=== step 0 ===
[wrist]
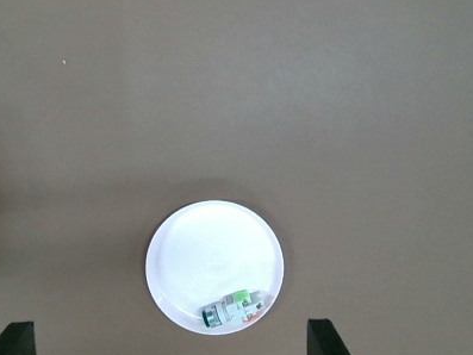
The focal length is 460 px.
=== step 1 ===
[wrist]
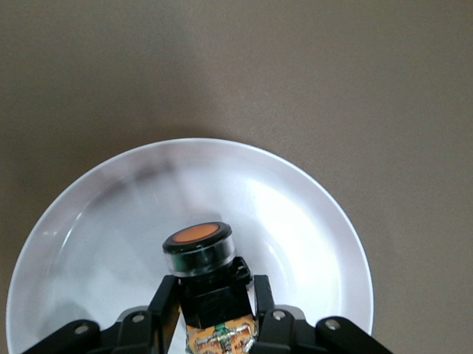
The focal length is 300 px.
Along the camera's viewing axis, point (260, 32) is 0.163 meters out.
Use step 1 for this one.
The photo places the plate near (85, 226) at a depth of 0.154 meters.
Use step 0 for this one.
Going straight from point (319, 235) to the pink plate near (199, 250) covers 0.165 meters.
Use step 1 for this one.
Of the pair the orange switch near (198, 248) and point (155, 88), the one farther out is point (155, 88).
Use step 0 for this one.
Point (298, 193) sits 0.631 meters from the camera.
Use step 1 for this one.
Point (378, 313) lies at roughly 0.182 meters from the camera.
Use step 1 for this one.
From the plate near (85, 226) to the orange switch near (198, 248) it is 0.063 meters.
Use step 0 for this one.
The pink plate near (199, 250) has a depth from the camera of 0.625 meters.
